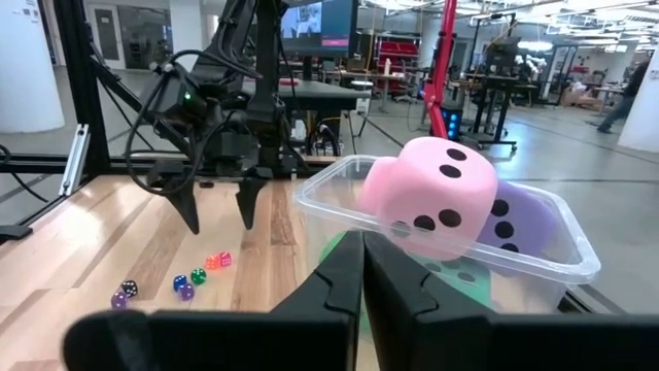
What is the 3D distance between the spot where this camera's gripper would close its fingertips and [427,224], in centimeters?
17.0

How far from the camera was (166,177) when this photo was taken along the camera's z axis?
0.436 m

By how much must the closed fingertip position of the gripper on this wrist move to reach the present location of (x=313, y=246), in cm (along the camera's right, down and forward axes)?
(-2.7, 4.2, 23.2)

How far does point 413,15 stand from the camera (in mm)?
5130

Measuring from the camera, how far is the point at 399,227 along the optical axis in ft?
0.894

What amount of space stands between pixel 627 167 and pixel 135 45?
6.984 m

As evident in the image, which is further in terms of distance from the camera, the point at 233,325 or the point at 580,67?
the point at 580,67

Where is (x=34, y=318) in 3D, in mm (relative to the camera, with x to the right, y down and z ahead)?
(-305, 136, 343)

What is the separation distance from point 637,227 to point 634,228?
53mm

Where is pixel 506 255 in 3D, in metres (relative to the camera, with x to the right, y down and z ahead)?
(0.132, 0.050, 0.249)

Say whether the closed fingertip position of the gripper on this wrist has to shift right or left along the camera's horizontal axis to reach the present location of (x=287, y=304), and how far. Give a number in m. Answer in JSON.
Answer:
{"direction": "left", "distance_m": 0.018}

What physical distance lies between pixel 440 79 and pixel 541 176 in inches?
147.29

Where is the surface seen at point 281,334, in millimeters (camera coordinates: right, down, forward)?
(-5, 16, 35)

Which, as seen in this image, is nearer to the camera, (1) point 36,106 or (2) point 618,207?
(2) point 618,207

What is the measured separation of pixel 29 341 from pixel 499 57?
4457 millimetres

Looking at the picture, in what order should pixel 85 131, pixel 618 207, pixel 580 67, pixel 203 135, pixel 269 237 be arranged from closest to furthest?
pixel 203 135 → pixel 269 237 → pixel 85 131 → pixel 618 207 → pixel 580 67

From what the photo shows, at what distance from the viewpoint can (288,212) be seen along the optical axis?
0.609 metres

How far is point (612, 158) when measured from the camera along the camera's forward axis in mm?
4578

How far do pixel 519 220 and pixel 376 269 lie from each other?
0.947ft

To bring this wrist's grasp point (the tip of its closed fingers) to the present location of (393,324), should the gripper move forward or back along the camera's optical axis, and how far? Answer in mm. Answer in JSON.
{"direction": "back", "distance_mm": 39}

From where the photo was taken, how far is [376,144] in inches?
154.68

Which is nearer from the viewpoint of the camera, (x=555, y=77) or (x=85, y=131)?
(x=85, y=131)

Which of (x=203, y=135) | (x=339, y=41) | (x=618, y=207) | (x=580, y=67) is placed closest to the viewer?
(x=203, y=135)

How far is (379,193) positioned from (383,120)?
5.082 m

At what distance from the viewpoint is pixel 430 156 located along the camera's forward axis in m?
0.272

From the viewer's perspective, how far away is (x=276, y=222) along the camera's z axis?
57.7 cm

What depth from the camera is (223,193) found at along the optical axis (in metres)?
0.671
